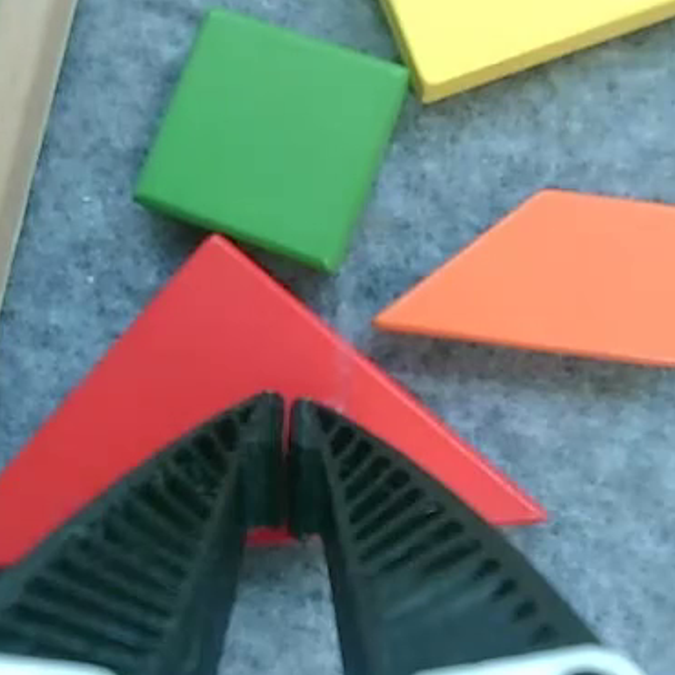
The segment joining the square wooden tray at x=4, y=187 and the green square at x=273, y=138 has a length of 4 cm.
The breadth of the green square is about 4 cm.
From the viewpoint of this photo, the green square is 13 cm away.
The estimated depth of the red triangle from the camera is 13 cm.
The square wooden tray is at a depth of 13 cm.
